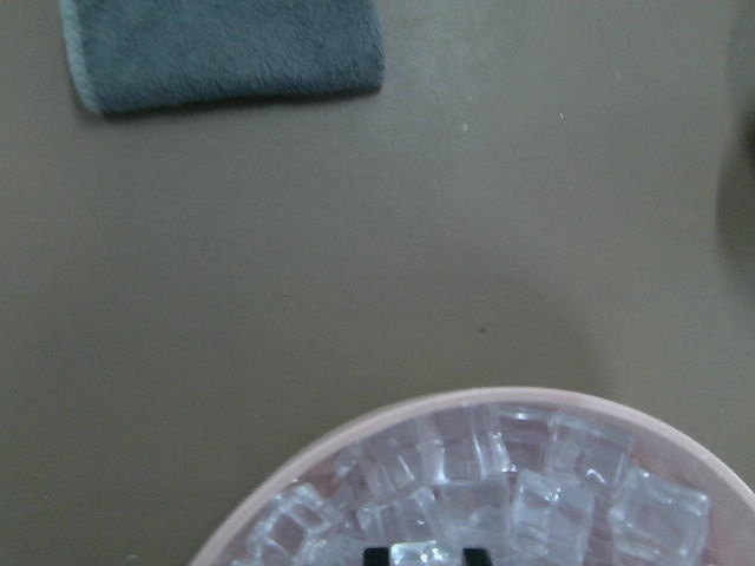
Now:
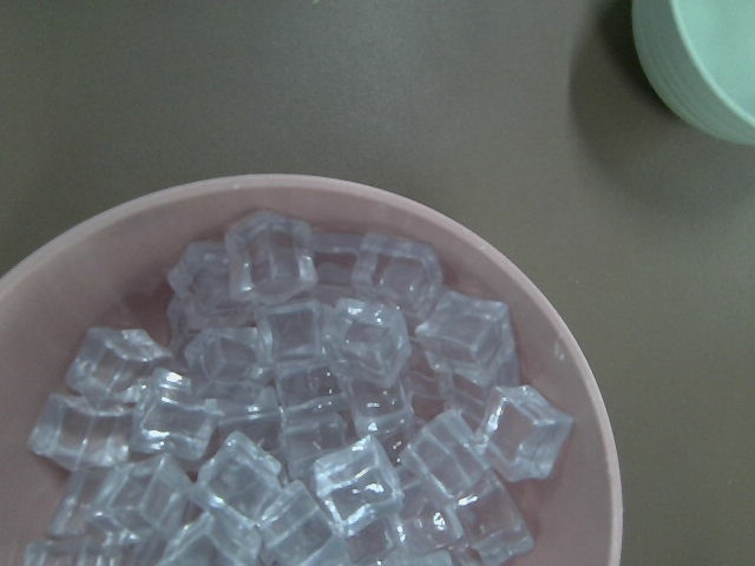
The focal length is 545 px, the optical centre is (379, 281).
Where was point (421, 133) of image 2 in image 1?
[567, 263]
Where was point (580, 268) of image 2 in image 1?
[725, 398]
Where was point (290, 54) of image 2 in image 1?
[440, 188]
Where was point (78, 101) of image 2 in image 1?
[238, 241]
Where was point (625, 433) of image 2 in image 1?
out of view
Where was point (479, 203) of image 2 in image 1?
[624, 333]
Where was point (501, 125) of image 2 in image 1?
[647, 253]
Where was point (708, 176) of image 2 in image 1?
out of view
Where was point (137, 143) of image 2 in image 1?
[292, 281]
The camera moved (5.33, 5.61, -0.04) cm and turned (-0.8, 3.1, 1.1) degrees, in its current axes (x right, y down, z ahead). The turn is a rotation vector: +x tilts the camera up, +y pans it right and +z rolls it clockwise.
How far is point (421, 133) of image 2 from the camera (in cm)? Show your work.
Same point in image 1: (567, 263)
Lens distortion: small
Corrected for the turn = (567, 263) rotated by (0.8, -3.1, -1.1) degrees = (534, 252)
Shift in y = 252 - 133 = 119 px
Pixels from centre = 252 - 281 = -29 px
Depth = (focal length * move down - pixels from centre * move ahead) / shift = (545 * 5.61 - (-29) * (-0.04)) / 119 = (3057.45 - 1.16) / 119 = 3056.29 / 119 = 25.7 cm
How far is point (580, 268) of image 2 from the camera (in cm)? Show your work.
Same point in image 1: (725, 398)
Lens distortion: small
Corrected for the turn = (725, 398) rotated by (0.8, -3.1, -1.1) degrees = (686, 380)
Shift in y = 380 - 268 = 112 px
Pixels from centre = 380 - 281 = 99 px
Depth = (focal length * move down - pixels from centre * move ahead) / shift = (545 * 5.61 - 99 * (-0.04)) / 112 = (3057.45 - (-3.96)) / 112 = 3061.41 / 112 = 27.3 cm
